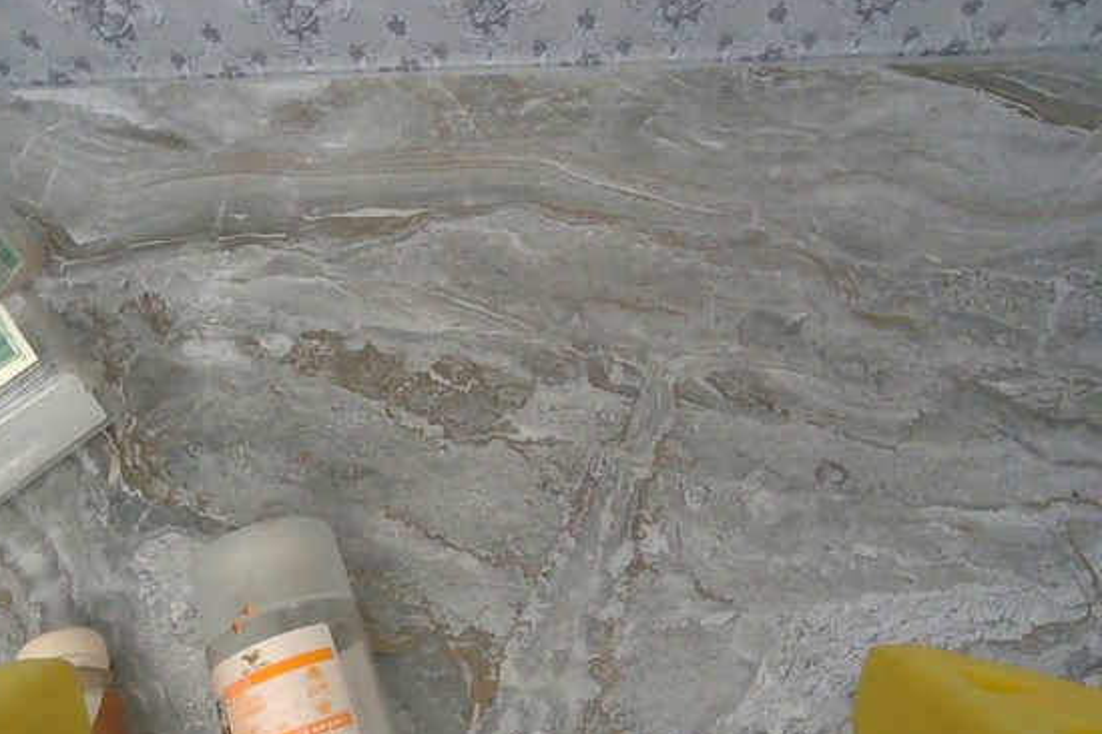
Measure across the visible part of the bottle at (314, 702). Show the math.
True size ~ 5.4 cm
Edge pixels: (221, 721), (381, 689)
Size in the image = sqrt((381 - 221)**2 + (721 - 689)**2) = 163 px
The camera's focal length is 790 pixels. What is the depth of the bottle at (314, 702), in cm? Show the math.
Distance from the camera = focal length * true size / size in the image = 790 * 5.4 / 163 = 26.2 cm
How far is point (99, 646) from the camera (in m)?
0.302
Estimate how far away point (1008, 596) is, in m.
0.317
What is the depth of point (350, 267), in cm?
41.1
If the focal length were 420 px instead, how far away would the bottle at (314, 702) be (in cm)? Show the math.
Distance from the camera = focal length * true size / size in the image = 420 * 5.4 / 163 = 13.9 cm
